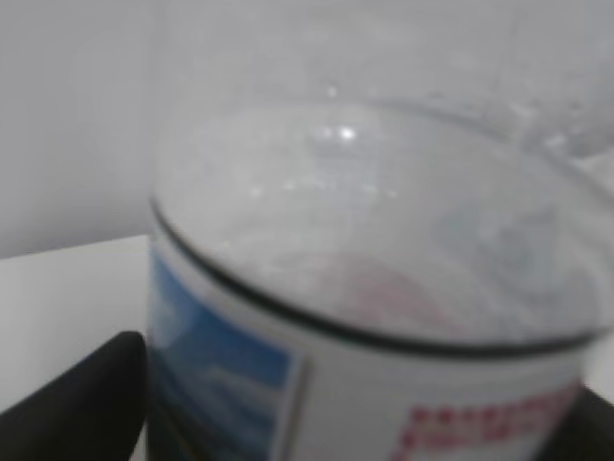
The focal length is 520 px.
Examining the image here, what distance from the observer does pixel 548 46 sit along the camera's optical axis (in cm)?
40.5

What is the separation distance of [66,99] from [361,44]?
176 millimetres

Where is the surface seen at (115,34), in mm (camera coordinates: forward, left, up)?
(237, 87, 89)

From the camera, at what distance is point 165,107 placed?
0.268 metres

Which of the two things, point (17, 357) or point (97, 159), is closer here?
point (17, 357)

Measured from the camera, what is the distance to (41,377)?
0.596 ft

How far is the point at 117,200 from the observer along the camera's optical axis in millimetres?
276

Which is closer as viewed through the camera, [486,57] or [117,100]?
[117,100]

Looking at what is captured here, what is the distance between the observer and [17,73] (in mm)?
222

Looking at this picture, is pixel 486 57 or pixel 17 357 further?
pixel 486 57

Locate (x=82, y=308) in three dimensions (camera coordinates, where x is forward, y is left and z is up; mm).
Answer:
(214, 91, -32)

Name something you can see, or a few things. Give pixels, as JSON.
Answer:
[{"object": "bottle", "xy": [378, 303]}]

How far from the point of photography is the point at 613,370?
223 millimetres

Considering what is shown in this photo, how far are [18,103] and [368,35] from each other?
201 millimetres

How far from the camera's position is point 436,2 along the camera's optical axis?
339mm

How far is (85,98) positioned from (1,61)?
3.6 centimetres

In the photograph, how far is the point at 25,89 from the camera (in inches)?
8.93

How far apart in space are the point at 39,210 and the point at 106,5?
0.101 meters
